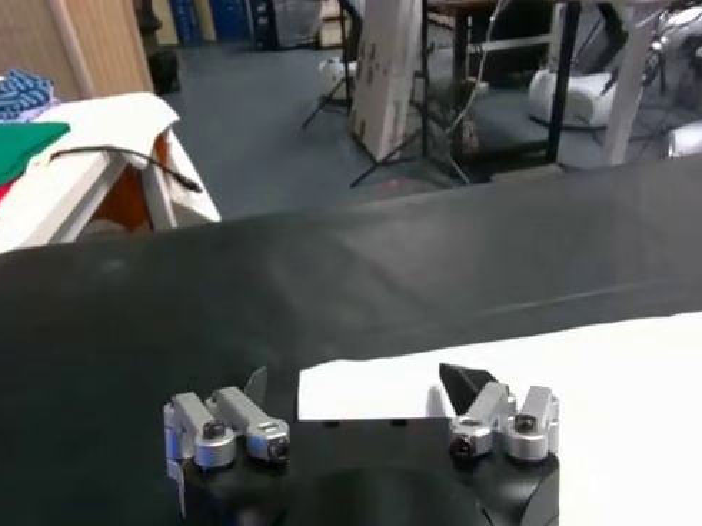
What distance separates the surface at column 499, row 42 from the camera (inches)? Return JSON. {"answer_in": 132.9}
What distance separates the surface at column 594, row 442 from the camera (inches)? Return JSON. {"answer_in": 8.0}
What distance separates the surface at column 621, row 348 from the camera (inches)? Return JSON. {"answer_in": 9.7}
What distance separates the surface at column 621, row 353 from the camera (inches)? Return JSON. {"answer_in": 9.5}
What distance separates the surface at column 60, row 300 from the camera (inches)? Return JSON. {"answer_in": 12.7}
What distance separates the surface at column 159, row 500 from the camera (inches)? Return JSON. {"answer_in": 7.8}
